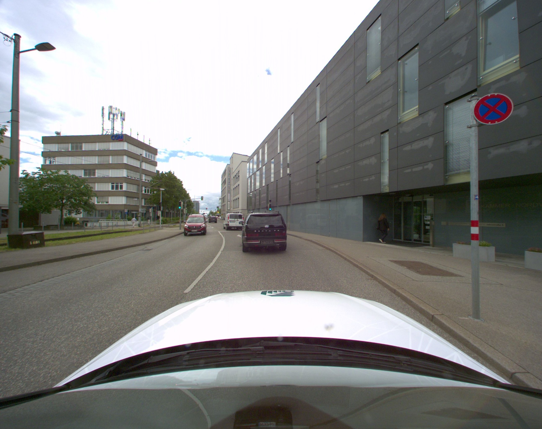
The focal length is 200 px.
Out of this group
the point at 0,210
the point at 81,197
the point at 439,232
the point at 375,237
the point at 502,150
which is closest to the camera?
the point at 502,150

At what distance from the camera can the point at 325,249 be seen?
8.80m

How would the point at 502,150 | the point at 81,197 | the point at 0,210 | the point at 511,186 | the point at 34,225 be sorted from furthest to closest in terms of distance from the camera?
the point at 34,225 → the point at 81,197 → the point at 0,210 → the point at 511,186 → the point at 502,150

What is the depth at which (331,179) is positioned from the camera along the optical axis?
14.9 m

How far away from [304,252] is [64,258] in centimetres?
906

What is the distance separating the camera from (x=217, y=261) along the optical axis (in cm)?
692

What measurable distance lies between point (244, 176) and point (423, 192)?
4077 cm

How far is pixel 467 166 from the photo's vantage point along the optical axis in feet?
24.4

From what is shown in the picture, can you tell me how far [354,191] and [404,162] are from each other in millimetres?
3359

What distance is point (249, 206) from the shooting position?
4018cm

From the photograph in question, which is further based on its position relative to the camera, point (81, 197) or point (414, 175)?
point (81, 197)

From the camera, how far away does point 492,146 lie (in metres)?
6.69

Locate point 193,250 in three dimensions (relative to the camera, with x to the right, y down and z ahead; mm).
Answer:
(-3746, 1696, 9325)

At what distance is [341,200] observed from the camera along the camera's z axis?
1403 centimetres

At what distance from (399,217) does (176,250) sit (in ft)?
43.7

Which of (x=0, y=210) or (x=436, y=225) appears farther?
(x=0, y=210)

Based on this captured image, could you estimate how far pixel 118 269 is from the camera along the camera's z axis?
6265 mm

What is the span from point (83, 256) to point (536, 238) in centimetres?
1785

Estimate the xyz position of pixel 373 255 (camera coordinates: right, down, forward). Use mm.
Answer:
(3487, 1464, 7152)

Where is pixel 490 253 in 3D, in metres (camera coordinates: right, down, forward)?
(8.83, 1.63, 8.31)

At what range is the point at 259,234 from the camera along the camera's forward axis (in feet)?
25.2

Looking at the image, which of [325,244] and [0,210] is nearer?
[325,244]

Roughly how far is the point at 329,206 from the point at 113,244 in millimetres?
13663
